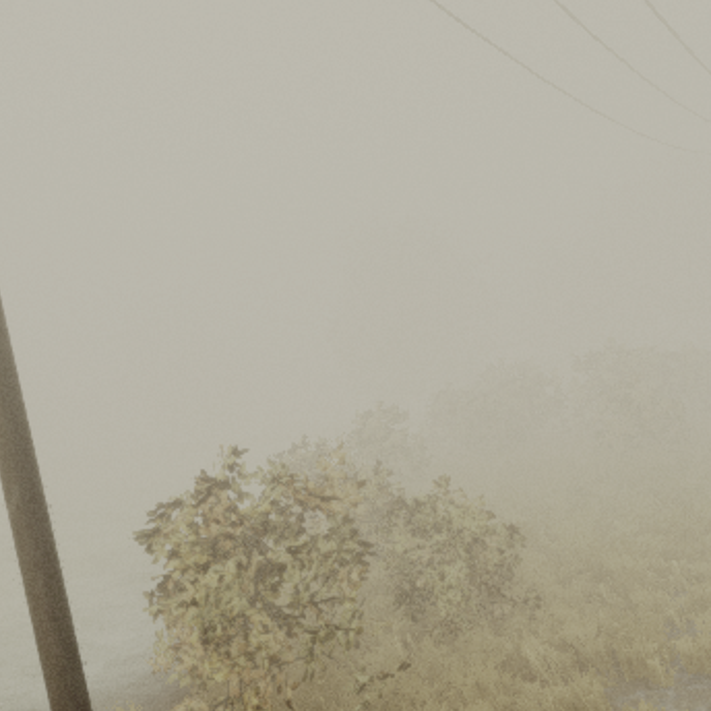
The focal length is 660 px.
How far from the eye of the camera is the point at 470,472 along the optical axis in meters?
21.5

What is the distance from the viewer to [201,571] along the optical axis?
649cm

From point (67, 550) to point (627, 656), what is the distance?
19408 millimetres

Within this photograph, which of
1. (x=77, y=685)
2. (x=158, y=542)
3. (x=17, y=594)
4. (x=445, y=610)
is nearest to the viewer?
(x=77, y=685)

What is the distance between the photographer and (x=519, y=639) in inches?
323

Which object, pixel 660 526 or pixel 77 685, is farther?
pixel 660 526

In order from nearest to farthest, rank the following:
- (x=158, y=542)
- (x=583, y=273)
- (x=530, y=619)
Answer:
(x=158, y=542) → (x=530, y=619) → (x=583, y=273)

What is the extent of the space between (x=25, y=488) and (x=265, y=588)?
11.2 feet

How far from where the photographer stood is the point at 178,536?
6450 millimetres

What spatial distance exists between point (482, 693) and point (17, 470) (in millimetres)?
5275

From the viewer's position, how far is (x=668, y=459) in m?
18.2

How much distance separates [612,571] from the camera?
10.6 m

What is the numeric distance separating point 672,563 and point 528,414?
17.6 meters

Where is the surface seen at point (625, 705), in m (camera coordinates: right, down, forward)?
(2.68, 3.56, 6.69)

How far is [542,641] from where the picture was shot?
8194 mm

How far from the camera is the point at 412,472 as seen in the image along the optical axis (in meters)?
21.6

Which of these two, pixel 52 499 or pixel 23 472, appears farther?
pixel 52 499

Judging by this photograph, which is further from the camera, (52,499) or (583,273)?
(583,273)
